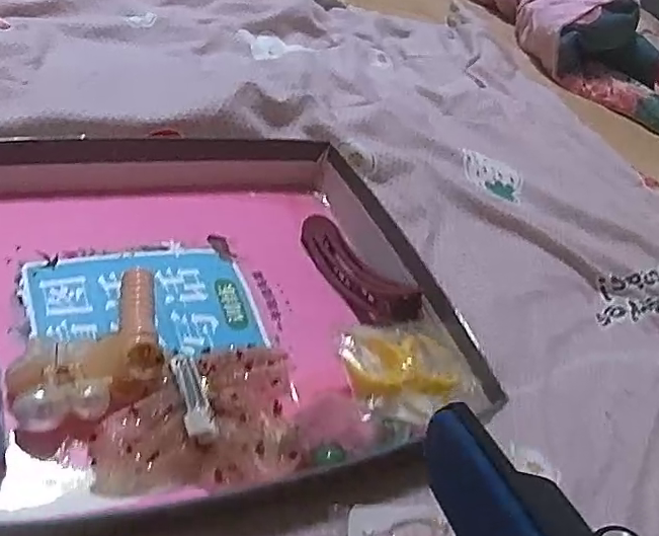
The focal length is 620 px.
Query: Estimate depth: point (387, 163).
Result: That's 47.8cm.
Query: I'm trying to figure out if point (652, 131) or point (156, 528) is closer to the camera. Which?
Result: Should be point (156, 528).
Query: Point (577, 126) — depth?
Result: Depth: 72.1cm.
